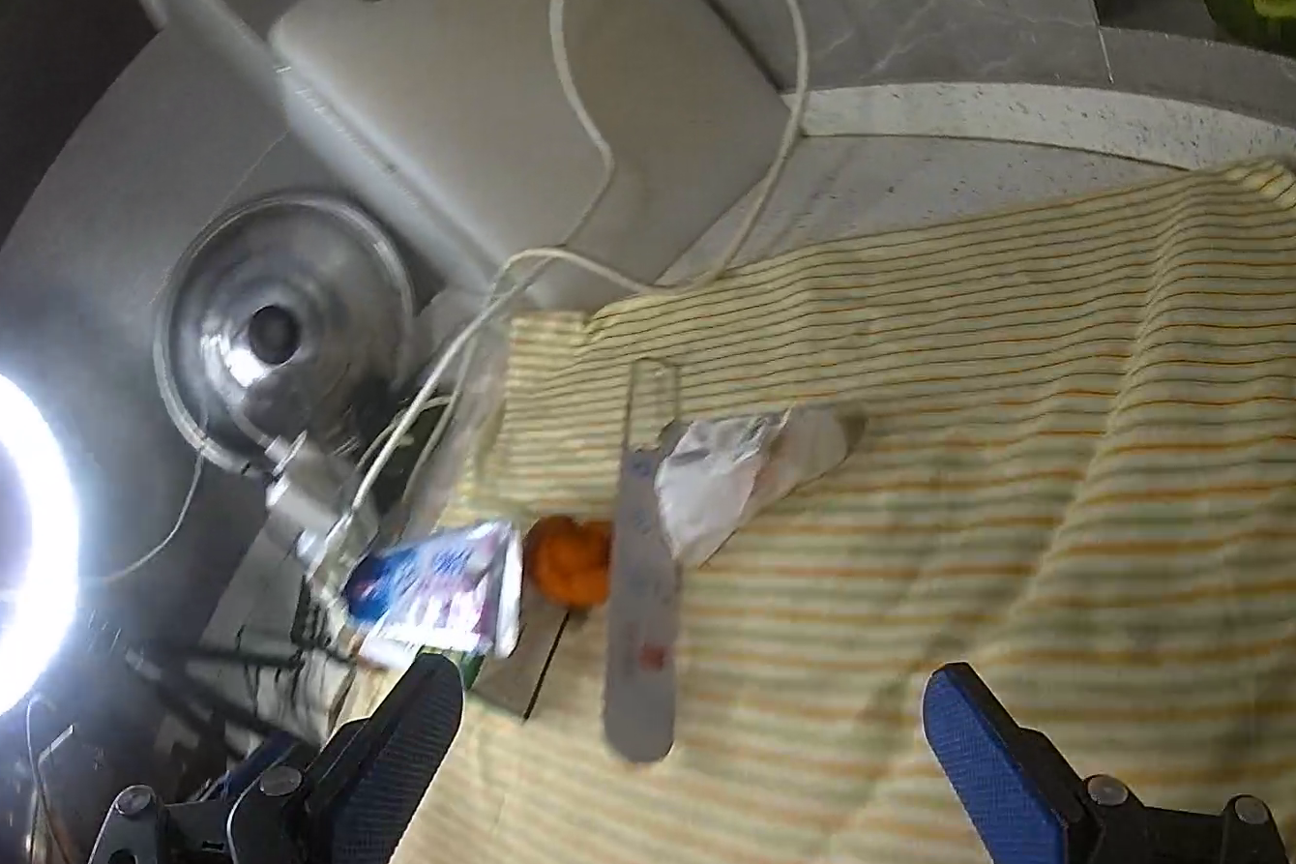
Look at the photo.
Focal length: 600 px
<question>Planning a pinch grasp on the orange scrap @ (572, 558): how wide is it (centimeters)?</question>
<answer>3.8 cm</answer>
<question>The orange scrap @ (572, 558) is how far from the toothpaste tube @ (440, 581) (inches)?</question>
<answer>2.7 in</answer>
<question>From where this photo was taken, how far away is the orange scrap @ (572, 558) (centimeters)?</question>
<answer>25.5 cm</answer>
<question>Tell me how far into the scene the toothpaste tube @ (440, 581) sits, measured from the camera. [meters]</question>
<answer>0.264 m</answer>
